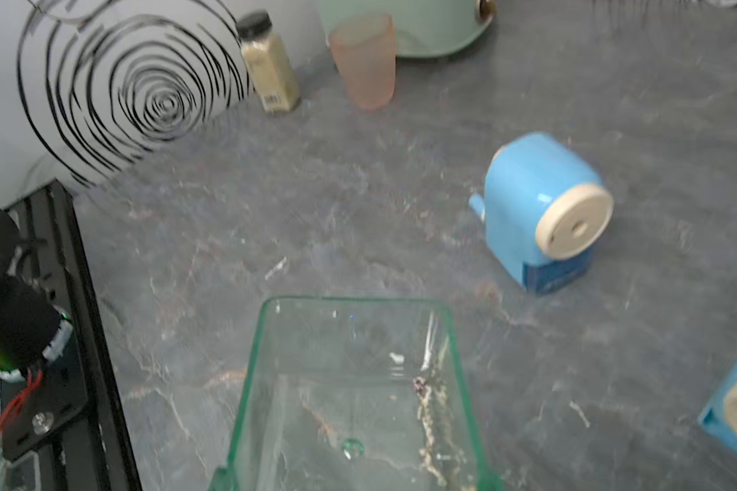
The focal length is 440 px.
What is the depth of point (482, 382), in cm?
28.6
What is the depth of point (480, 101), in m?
0.485
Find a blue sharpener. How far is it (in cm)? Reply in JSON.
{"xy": [544, 208], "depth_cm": 26.6}
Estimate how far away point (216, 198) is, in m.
0.499
